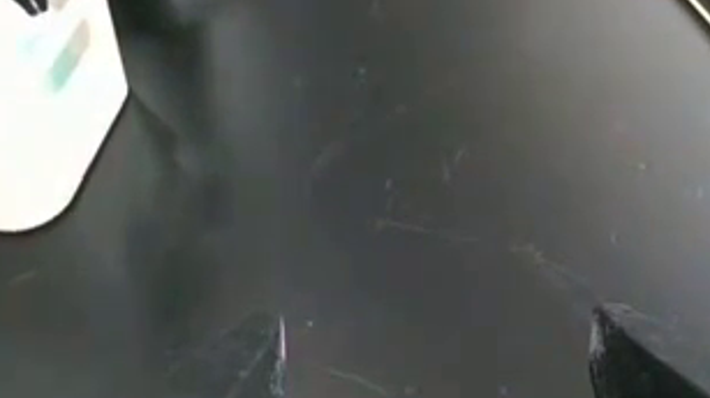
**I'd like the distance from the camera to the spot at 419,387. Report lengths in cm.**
about 31.2 cm

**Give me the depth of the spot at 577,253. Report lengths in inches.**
about 13.8 in

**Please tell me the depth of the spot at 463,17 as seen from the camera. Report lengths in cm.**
about 48.6 cm

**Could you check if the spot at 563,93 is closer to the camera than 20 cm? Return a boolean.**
false

